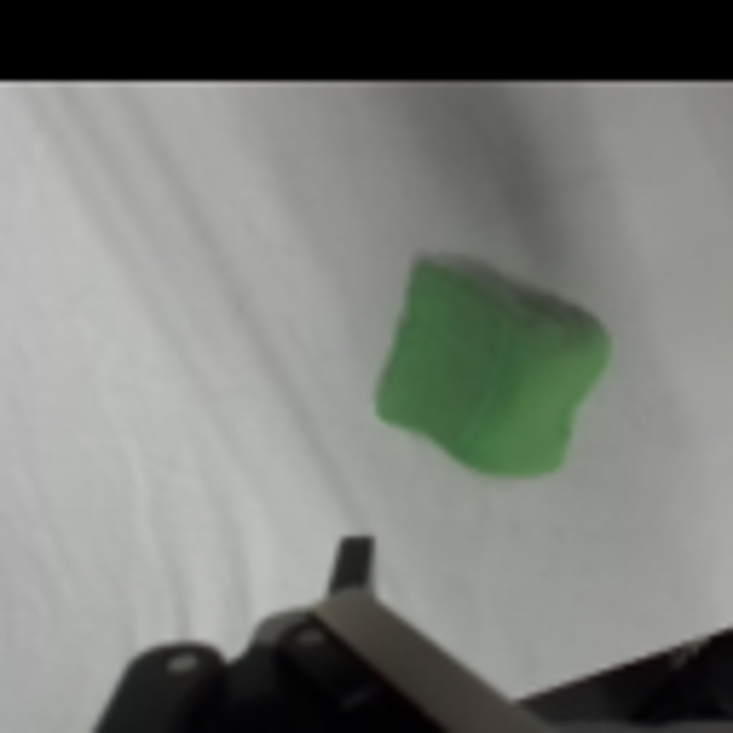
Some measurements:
The straight-line distance between the spot at [152, 447] and the green triangle located at [487, 366] is 19 cm.
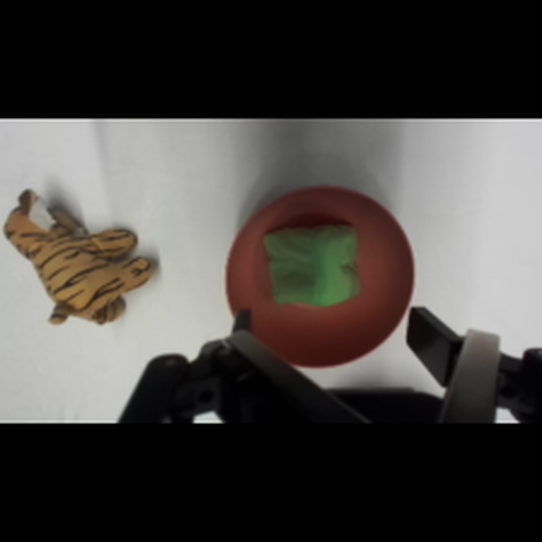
The straight-line distance between the spot at [378, 182] and the small striped tiger toy located at [76, 260] is 31 cm.
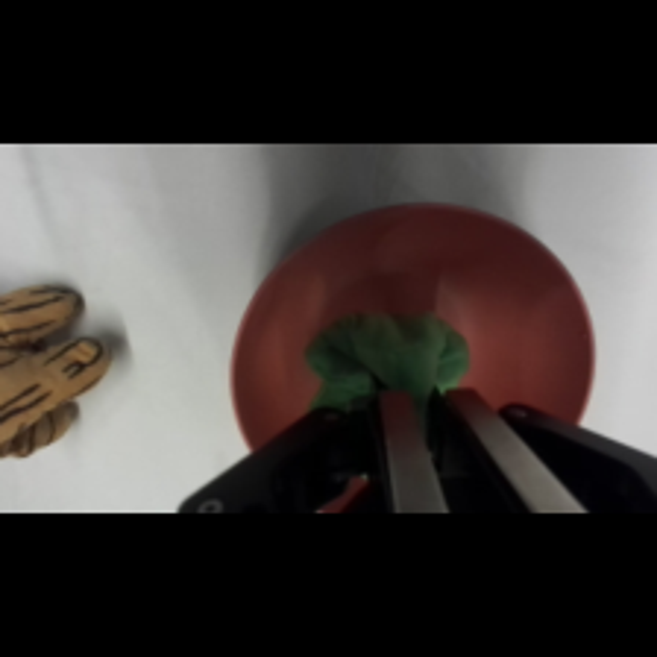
The straight-line distance between the green triangle located at [385, 353] and the pink bowl located at [500, 280] is 9 cm.
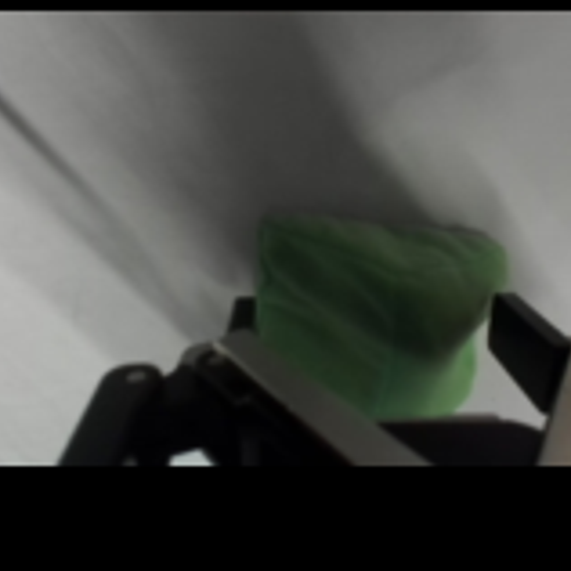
The straight-line distance between the spot at [95, 106] and the green triangle located at [377, 305] is 12 cm.
